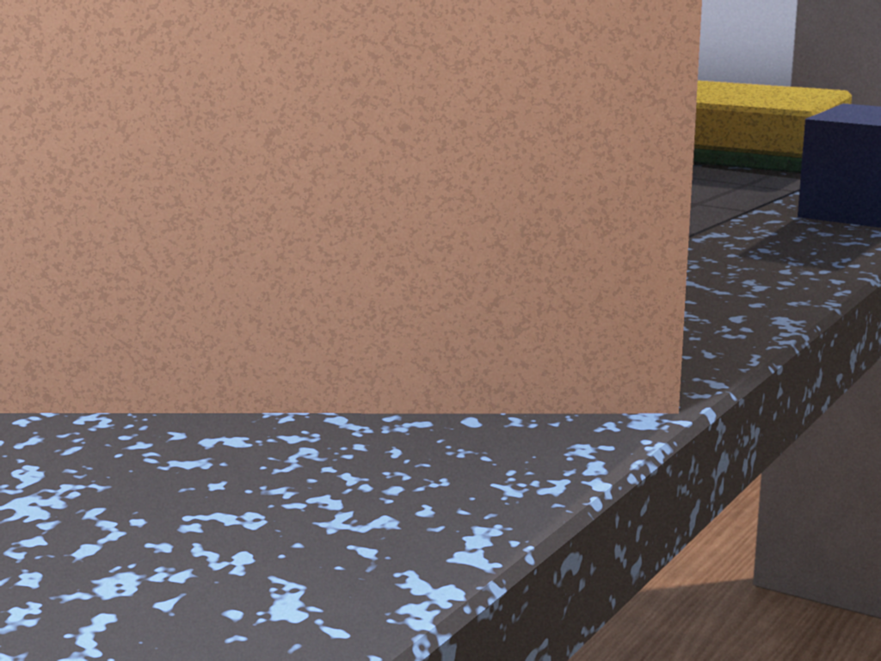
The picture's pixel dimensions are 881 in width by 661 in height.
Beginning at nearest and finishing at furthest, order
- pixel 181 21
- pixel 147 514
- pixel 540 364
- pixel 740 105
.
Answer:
pixel 147 514, pixel 181 21, pixel 540 364, pixel 740 105

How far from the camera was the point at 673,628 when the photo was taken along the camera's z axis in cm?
209.6

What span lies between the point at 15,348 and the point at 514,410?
10.9cm

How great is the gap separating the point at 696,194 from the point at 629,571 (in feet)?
0.884

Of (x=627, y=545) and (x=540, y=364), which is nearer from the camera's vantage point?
(x=627, y=545)

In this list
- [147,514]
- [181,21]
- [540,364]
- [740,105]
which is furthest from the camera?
[740,105]

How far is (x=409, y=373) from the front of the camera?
1.030ft

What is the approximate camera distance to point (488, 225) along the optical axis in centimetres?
30.4

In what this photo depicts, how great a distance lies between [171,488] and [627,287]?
0.105m

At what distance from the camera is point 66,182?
0.301m

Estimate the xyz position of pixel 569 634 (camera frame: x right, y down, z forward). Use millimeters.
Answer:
(24, 56, 268)

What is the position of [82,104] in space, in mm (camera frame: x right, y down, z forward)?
(-73, -46, 296)

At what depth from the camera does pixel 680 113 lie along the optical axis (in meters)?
0.298

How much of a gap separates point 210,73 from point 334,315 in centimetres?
5.7

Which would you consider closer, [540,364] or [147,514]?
[147,514]

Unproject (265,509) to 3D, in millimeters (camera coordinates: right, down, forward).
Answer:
(-33, 33, 268)

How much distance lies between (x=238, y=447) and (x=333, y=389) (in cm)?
2.8

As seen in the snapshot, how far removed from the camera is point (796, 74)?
1.983 metres

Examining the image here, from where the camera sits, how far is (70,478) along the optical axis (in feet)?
0.925

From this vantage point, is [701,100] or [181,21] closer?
[181,21]

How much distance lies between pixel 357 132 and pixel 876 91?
5.785 feet

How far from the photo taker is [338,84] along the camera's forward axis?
29.5 centimetres

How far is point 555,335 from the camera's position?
1.023 feet
